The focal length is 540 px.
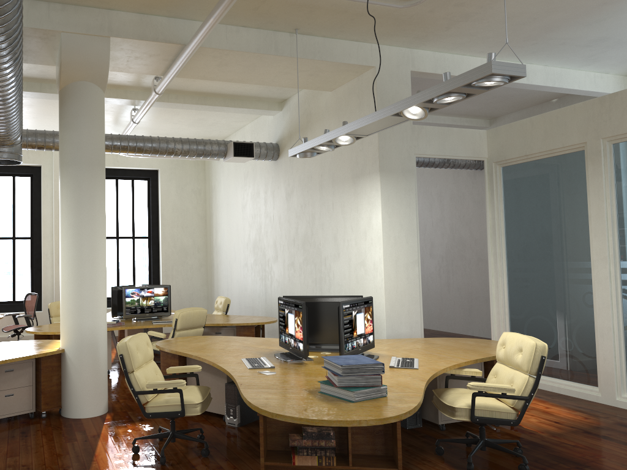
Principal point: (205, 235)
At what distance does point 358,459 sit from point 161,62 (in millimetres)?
5056

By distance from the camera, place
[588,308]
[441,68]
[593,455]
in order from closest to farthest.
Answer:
[593,455] → [588,308] → [441,68]

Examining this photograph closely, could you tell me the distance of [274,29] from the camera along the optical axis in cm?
651

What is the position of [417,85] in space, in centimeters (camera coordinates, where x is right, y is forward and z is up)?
(344, 877, 241)

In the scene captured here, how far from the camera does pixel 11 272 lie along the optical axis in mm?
18445

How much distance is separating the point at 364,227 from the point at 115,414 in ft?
12.9

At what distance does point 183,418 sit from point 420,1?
16.8ft

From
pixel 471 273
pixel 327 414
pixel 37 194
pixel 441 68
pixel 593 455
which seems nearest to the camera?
pixel 327 414

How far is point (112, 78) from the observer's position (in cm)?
813

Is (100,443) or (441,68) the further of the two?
(441,68)

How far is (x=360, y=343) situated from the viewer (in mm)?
5026

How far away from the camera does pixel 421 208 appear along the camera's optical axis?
12.9 m

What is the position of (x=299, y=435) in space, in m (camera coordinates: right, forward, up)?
(0.60, 3.49, -1.29)

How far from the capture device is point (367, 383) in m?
3.58

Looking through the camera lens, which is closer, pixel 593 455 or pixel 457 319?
pixel 593 455

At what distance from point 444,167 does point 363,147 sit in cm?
455

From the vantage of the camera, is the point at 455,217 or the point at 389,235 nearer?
the point at 389,235

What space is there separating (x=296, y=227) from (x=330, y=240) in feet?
3.49

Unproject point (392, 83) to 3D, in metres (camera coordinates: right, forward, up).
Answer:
(2.45, 7.07, 1.97)

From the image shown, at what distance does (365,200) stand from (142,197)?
14939 millimetres

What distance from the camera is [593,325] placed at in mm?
6211

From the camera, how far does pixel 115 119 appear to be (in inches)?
410

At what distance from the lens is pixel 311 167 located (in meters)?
8.55
